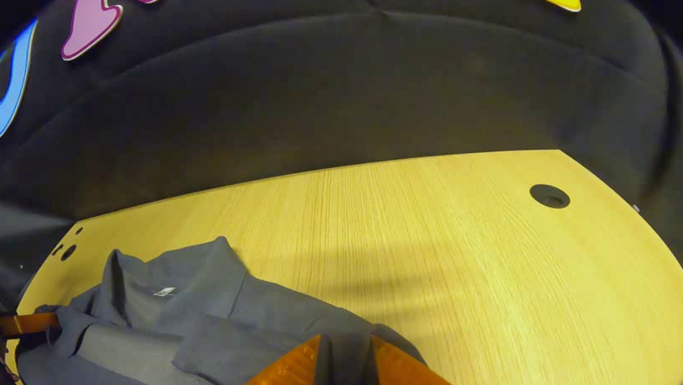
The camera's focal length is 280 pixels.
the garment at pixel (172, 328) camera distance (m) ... 0.169
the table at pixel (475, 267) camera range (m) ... 0.187
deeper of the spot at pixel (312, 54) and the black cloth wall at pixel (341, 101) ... black cloth wall at pixel (341, 101)
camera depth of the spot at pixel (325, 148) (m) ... 0.344
